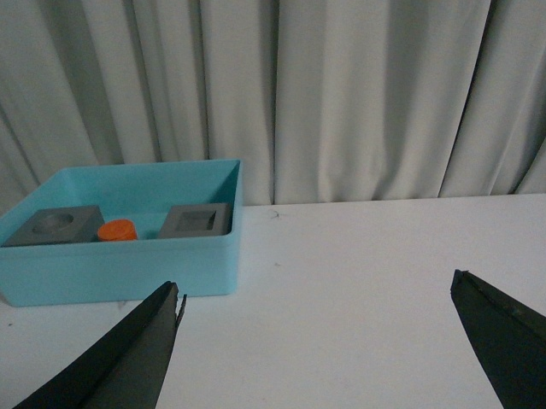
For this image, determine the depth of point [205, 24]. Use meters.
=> Roughly 0.475 meters.
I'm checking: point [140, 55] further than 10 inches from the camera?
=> Yes.
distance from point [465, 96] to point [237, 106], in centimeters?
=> Roughly 37.0 centimeters.
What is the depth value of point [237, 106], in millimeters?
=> Roughly 549 millimeters.
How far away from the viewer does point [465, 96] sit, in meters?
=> Roughly 0.551 meters.
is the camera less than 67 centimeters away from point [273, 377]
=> Yes.
